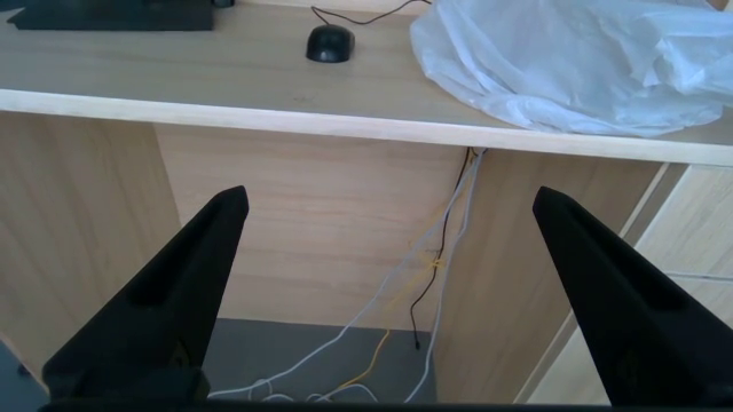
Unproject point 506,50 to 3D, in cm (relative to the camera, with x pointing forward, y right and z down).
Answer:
(30.0, 11.4, -13.1)

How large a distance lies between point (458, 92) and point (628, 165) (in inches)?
7.79

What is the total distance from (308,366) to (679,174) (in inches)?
38.46

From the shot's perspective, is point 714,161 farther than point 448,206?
No

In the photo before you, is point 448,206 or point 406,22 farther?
point 448,206

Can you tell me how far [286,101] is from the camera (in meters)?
0.309

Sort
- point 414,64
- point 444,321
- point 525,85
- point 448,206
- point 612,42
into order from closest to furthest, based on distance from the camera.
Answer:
point 612,42
point 525,85
point 414,64
point 448,206
point 444,321

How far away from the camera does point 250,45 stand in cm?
43.0

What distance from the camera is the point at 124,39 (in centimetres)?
43.7

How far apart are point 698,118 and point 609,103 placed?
0.079 m

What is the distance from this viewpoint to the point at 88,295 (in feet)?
2.109

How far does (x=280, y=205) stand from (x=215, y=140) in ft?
0.665

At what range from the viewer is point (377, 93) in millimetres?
332

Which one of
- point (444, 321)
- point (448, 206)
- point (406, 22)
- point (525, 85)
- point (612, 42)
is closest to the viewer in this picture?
point (612, 42)

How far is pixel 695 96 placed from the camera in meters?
0.254

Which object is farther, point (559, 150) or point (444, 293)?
point (444, 293)

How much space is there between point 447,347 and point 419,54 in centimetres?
79.4

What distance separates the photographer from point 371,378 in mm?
1045

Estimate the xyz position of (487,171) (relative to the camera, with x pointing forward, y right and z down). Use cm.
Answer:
(73.3, 23.8, -8.2)

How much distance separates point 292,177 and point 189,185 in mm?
240

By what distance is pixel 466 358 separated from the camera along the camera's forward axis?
31.85 inches

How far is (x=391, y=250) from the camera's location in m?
0.958

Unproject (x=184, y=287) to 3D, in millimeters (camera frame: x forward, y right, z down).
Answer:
(84, -41, 17)
